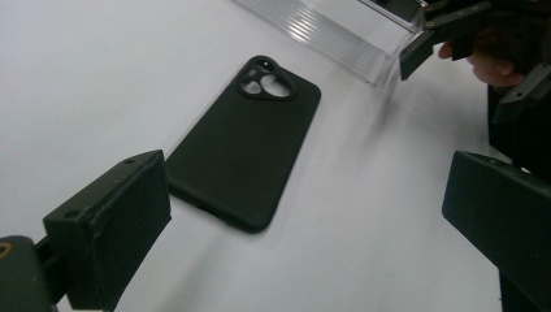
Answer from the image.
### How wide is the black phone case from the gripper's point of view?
about 3.0 inches

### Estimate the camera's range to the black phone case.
about 7.6 inches

